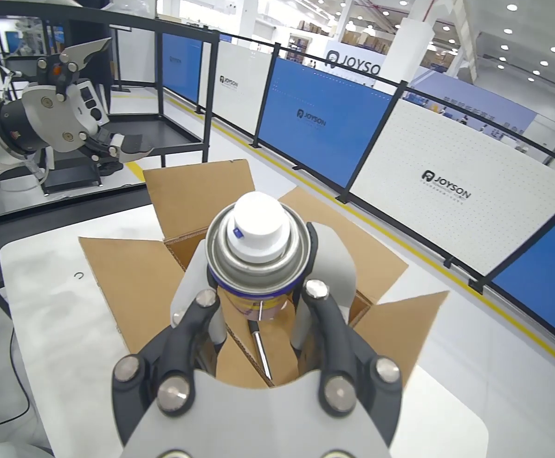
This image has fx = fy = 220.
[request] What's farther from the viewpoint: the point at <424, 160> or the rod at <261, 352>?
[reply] point at <424, 160>
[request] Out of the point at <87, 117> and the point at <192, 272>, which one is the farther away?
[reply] point at <87, 117>
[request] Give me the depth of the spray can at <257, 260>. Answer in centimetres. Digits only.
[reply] 8.0
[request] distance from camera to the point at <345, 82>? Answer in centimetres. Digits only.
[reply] 212.6
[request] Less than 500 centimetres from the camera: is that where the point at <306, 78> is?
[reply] yes
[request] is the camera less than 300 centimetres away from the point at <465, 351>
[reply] yes
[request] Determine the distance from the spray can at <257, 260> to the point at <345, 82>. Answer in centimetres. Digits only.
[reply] 256.4
